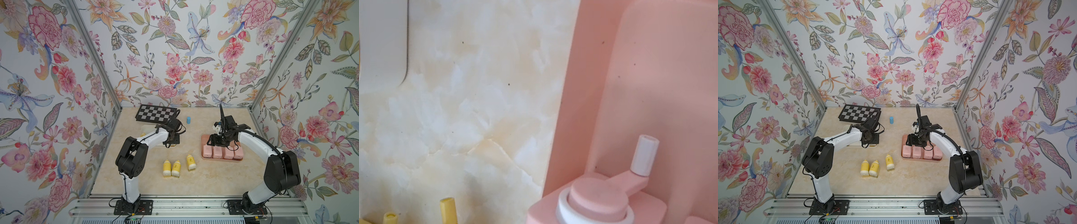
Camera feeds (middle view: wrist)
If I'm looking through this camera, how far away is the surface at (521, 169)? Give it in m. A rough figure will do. Approx. 0.23 m.
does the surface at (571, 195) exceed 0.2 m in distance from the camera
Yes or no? No.
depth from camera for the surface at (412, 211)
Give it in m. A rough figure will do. Approx. 0.30 m.
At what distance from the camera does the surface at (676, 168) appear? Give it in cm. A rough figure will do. Approx. 16 cm.
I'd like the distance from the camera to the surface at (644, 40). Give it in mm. Approx. 171 mm.
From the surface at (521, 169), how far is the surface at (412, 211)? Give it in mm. Approx. 138 mm.
